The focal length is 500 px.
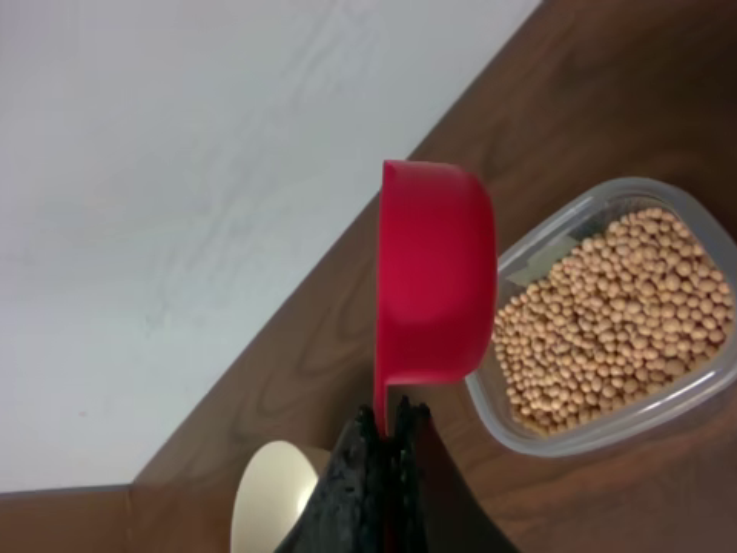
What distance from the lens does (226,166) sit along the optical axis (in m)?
0.47

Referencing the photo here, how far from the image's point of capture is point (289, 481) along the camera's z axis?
18.01 inches

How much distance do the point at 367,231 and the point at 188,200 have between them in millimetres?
187

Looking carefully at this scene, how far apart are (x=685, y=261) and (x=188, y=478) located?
82.0 centimetres

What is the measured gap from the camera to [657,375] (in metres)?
0.24

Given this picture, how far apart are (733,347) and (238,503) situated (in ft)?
1.34

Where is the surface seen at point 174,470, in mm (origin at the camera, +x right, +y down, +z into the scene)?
(-344, 344, 886)

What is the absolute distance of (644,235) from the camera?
0.26 m

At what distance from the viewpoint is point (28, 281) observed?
0.53 m

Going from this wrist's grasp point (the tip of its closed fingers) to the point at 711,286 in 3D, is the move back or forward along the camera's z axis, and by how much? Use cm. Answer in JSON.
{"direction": "forward", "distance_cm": 13.4}

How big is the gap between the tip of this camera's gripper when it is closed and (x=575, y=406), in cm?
21.1

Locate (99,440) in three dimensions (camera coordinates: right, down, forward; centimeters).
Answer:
(-46.9, 28.5, 87.0)

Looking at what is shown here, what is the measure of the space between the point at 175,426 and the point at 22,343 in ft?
1.15

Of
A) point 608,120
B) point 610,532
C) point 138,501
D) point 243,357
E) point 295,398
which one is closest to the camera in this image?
point 610,532

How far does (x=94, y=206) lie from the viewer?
0.47m

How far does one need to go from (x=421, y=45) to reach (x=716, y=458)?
36.1cm

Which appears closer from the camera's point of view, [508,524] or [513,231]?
[508,524]

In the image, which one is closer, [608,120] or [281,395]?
[608,120]

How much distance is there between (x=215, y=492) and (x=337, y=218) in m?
0.46

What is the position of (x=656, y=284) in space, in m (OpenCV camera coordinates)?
(0.146, 0.004, 0.250)

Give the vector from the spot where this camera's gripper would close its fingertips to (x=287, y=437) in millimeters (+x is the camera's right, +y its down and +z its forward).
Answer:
(-98, 160, 510)

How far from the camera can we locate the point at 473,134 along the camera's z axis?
44.8 cm

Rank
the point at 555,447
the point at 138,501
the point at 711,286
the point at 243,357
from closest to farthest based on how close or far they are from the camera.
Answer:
the point at 711,286 < the point at 555,447 < the point at 243,357 < the point at 138,501

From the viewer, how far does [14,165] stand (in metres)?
0.42

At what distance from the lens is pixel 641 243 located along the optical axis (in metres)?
0.26

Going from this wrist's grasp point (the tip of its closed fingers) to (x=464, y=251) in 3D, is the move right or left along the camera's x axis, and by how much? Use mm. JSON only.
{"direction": "right", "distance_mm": 17}
